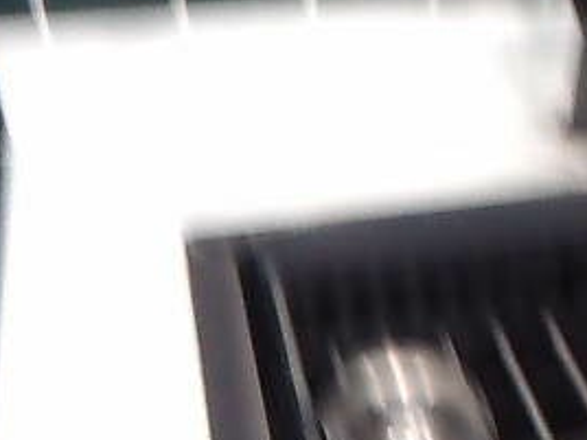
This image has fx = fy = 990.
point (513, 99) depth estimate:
64.2 cm
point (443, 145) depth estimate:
60.1 cm
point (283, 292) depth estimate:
51.8 cm
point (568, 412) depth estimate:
52.4 cm
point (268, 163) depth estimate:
58.9 cm
